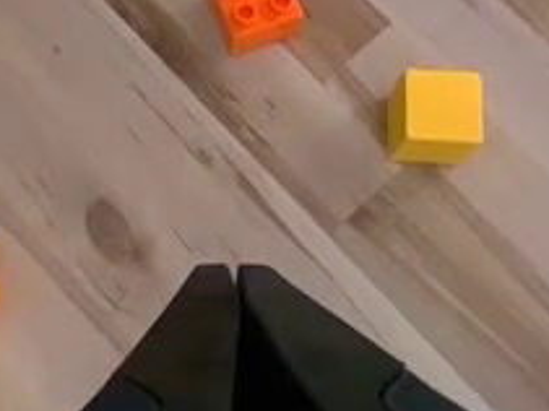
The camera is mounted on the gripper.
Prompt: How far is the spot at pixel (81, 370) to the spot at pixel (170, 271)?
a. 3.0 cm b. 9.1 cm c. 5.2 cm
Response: c

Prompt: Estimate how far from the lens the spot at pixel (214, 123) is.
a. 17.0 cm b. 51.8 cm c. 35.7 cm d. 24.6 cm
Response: c

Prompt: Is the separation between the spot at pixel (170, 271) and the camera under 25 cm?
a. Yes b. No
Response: b

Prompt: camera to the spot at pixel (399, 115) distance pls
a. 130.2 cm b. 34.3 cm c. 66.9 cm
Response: b

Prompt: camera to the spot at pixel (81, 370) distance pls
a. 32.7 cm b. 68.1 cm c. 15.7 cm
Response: a

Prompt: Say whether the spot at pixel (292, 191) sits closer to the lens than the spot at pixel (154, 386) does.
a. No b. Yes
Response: a

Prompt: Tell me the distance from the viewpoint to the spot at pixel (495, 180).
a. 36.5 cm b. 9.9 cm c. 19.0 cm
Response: a

